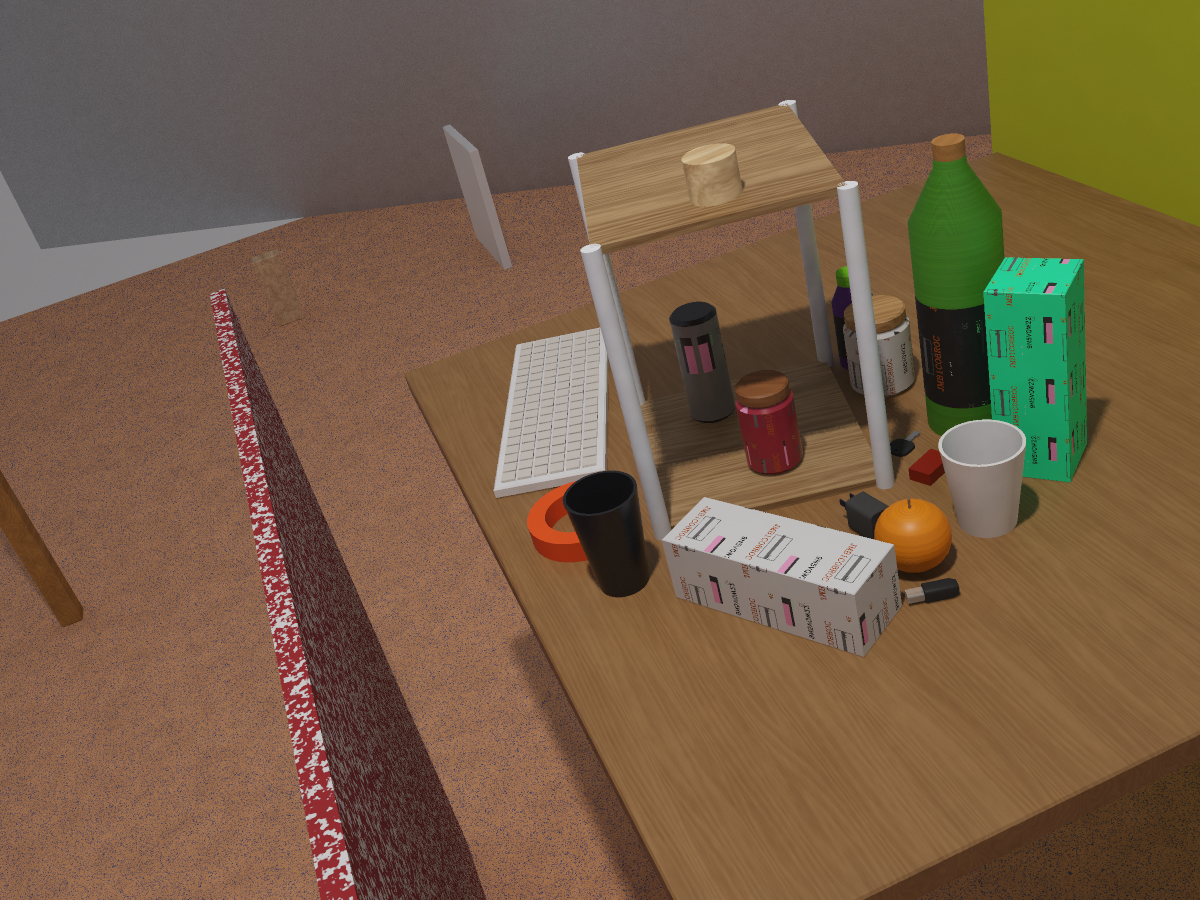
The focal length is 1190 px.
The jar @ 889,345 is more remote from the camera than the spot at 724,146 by 22.5 centimeters.
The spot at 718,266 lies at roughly 174.8 centimeters from the camera.
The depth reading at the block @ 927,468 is 119.7 centimeters.
